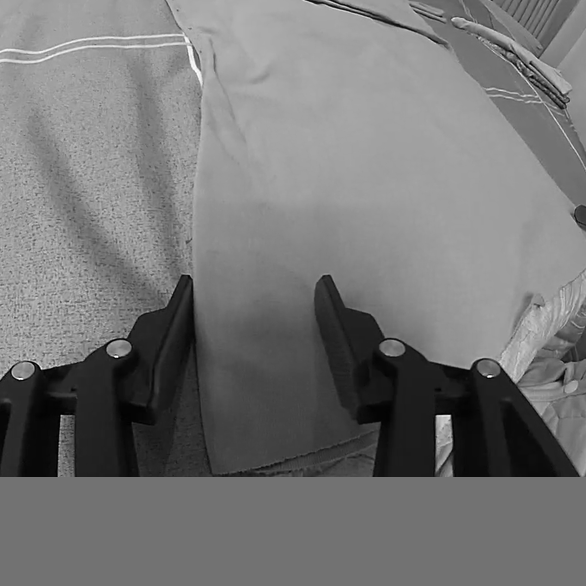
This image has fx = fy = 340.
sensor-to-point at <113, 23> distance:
7.7in.
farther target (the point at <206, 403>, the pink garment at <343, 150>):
The pink garment at <343, 150>.
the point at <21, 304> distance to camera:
3.6in.
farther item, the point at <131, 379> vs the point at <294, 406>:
The point at <294, 406>.
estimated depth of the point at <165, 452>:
3.4in.
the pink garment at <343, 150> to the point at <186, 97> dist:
3.7in.
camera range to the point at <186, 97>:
6.8in.
